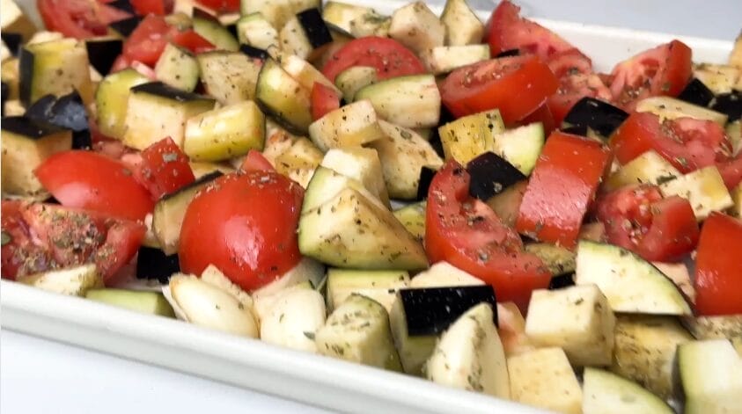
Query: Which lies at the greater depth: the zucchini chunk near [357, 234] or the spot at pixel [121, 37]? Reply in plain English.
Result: Probably the spot at pixel [121, 37].
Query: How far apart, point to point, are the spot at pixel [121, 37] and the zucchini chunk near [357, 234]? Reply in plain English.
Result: roughly 209mm
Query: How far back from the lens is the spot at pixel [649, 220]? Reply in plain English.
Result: Maybe 461mm.
